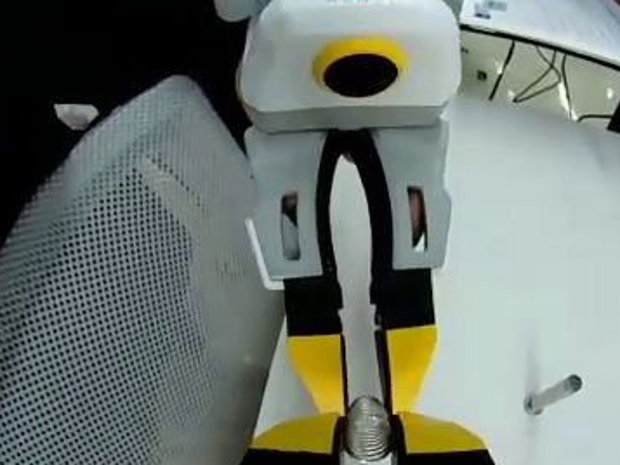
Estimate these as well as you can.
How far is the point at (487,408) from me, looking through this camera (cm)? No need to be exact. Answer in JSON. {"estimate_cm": 21}
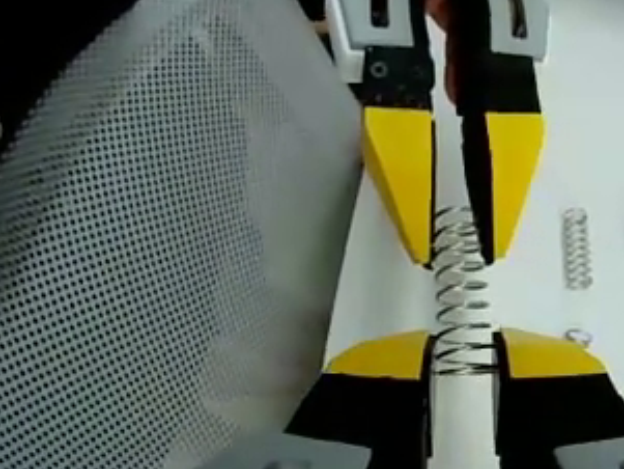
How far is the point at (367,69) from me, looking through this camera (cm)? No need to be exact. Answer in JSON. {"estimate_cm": 13}
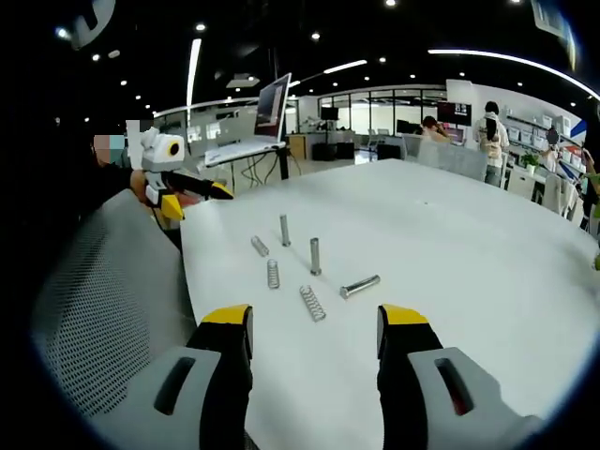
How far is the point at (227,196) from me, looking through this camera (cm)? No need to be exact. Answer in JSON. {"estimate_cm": 33}
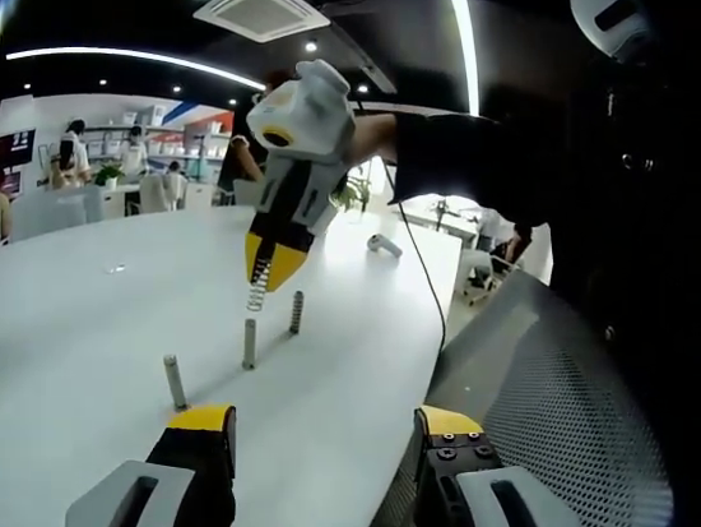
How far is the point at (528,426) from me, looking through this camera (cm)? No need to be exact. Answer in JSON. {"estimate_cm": 15}
